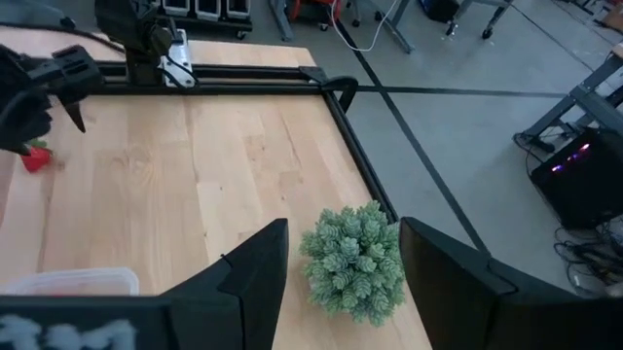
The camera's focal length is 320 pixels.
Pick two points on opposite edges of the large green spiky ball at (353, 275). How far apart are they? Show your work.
Real size: about 14.7 cm
Endpoints: (344, 207), (359, 321)
Size in pixels = sqrt((359 - 344)^2 + (321 - 207)^2) = 115 px
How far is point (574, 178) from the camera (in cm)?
198.9
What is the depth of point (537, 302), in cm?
5.1
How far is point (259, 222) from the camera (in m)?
0.49
